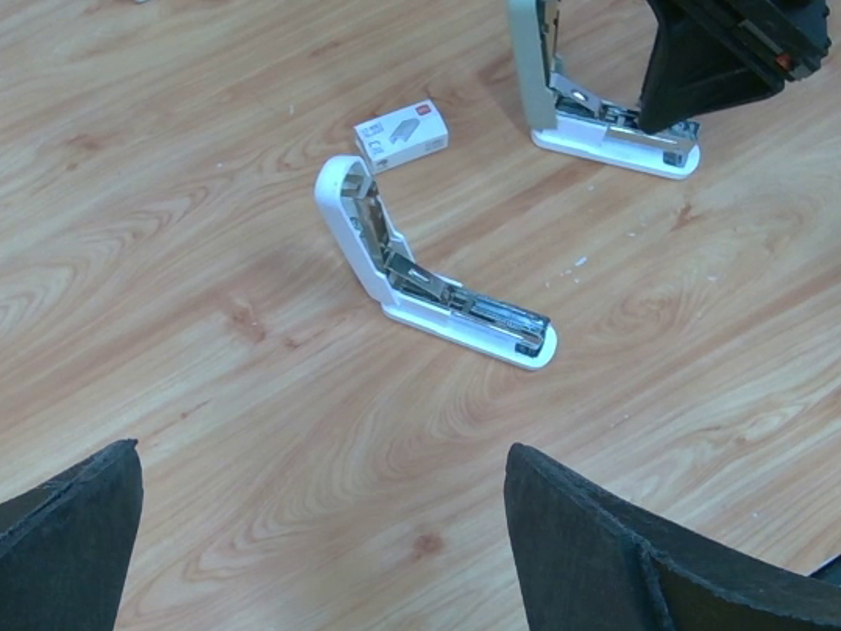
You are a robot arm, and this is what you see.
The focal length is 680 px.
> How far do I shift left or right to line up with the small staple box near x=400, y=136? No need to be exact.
right 5cm
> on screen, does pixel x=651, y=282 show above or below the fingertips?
above
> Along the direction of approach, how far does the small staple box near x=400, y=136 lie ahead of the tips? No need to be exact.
31cm
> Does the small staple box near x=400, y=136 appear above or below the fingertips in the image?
above
